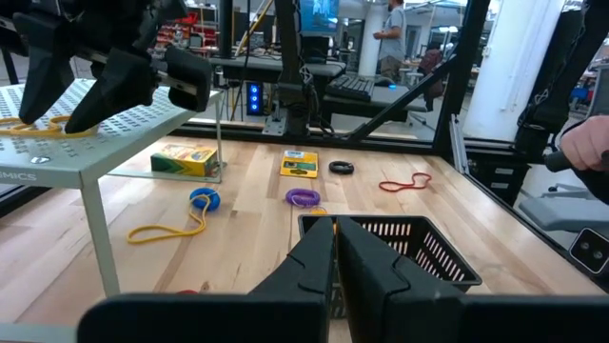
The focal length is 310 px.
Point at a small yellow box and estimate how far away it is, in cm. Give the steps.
Position in the image: (191, 161)
Edge pixels: (150, 158), (217, 162)
Size in pixels = √((217 - 150)² + (162 - 158)²) = 67 px
True size ≈ 11.5 cm
Depth = focal length · true size / size in pixels = 310 · 11.5 / 67 = 53.2 cm
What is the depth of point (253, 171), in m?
0.60
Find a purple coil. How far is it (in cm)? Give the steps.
Position in the image: (305, 198)
Edge pixels: (285, 195), (319, 199)
Size in pixels = √((319 - 285)² + (199 - 195)²) = 34 px
True size ≈ 5.5 cm
Depth = focal length · true size / size in pixels = 310 · 5.5 / 34 = 50.1 cm
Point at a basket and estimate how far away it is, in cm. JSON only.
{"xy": [411, 234], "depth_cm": 37.3}
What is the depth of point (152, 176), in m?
0.53
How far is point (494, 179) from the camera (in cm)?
80.6
